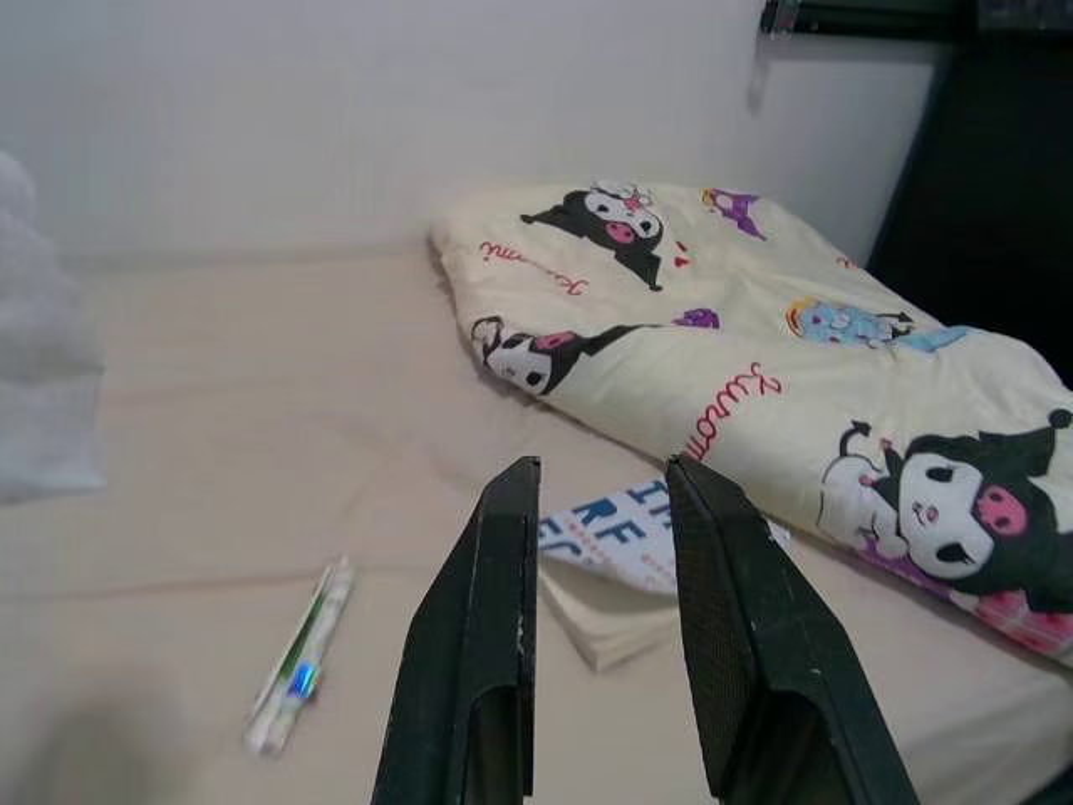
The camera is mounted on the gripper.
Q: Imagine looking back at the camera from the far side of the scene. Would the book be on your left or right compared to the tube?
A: Left
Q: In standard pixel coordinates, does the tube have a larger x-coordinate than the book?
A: No
